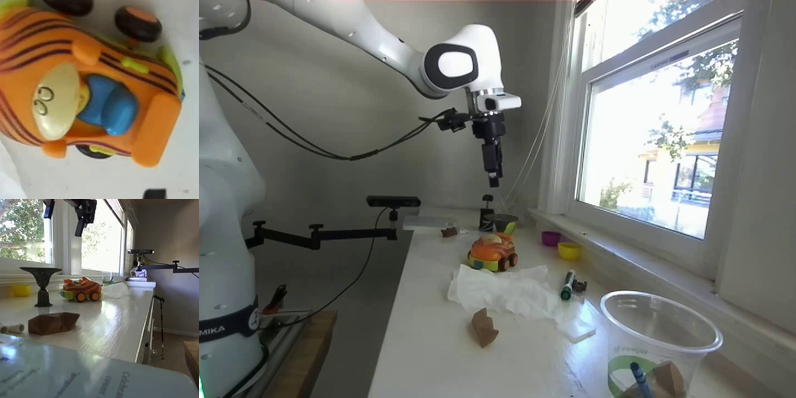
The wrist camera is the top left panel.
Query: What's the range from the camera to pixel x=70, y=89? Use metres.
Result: The camera is 0.264 metres from pixel x=70, y=89.
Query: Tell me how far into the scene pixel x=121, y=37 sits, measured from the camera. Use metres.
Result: Pixel x=121, y=37 sits about 0.313 metres away.
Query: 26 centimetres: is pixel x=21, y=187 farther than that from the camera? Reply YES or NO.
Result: YES
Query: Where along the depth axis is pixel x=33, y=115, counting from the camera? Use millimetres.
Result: Looks like 263 millimetres.
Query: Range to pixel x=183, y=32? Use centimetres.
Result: Its depth is about 31.3 centimetres.
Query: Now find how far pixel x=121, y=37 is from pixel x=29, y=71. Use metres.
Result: Around 0.077 metres.
